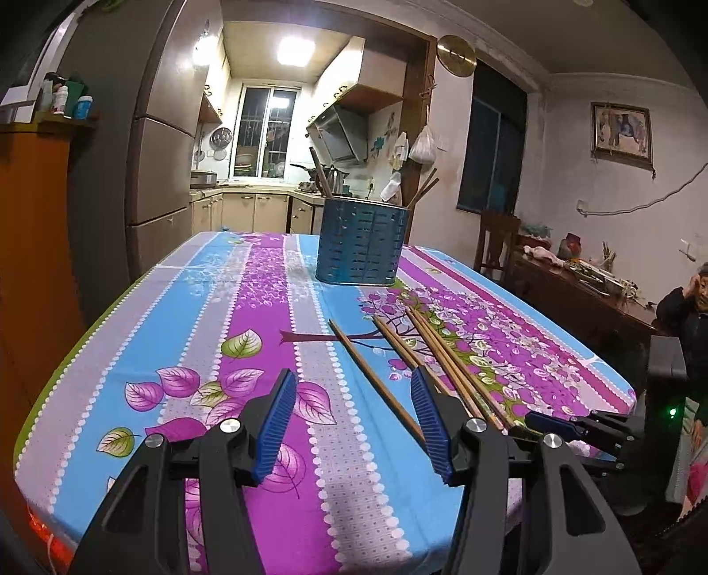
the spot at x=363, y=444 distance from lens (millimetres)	181
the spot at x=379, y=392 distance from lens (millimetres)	236
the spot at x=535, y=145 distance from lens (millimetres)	1817
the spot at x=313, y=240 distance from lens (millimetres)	738
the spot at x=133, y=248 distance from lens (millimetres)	652
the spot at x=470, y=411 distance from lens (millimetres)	219
